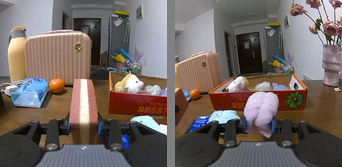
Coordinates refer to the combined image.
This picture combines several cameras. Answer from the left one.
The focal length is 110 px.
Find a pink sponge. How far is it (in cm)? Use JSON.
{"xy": [83, 107], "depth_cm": 12.8}
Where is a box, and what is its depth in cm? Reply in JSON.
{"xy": [136, 105], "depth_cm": 27.9}
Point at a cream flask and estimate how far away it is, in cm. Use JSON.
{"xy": [16, 54], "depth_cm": 45.8}
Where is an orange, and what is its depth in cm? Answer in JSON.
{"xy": [56, 85], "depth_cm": 40.6}
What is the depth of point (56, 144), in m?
0.063
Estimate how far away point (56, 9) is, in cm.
236.6
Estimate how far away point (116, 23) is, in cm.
251.7
